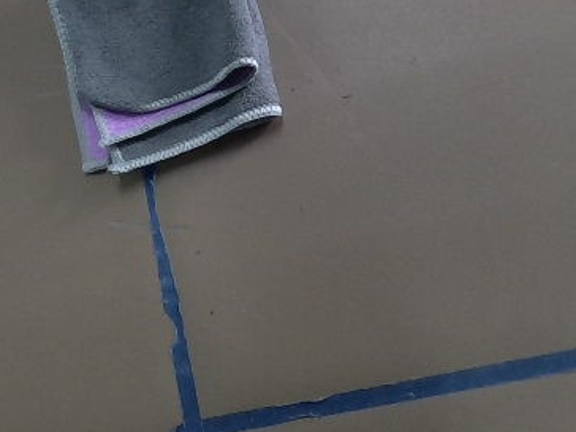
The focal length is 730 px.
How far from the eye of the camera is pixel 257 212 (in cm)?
39.8

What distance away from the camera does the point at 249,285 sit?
394mm

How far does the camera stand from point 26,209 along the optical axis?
16.60 inches

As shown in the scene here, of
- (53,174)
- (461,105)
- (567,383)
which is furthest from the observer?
(53,174)

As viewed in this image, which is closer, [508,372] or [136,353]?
[508,372]

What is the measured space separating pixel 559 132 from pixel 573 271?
0.228 ft

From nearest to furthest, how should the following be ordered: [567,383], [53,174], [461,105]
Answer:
[567,383] < [461,105] < [53,174]

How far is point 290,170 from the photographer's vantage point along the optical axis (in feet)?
1.306

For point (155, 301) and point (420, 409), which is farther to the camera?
point (155, 301)

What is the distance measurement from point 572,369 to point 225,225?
18.5cm

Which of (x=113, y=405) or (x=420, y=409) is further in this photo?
(x=113, y=405)

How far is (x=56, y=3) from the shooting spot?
413 millimetres

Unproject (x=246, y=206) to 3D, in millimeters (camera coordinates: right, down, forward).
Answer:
(-23, -5, 399)

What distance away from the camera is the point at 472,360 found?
0.371m

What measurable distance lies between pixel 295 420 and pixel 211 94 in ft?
0.578

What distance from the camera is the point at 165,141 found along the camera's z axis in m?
0.401

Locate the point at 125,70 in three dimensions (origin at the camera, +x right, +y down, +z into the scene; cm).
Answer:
(-9.2, -8.3, 40.7)

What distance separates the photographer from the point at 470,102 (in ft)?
1.266

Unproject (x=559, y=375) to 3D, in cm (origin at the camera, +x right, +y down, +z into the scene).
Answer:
(12.8, 7.6, 36.3)

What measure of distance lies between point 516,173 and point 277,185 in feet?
0.402

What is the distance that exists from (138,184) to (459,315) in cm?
18.7

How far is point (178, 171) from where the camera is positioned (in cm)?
40.8

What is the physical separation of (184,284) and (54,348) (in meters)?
0.083
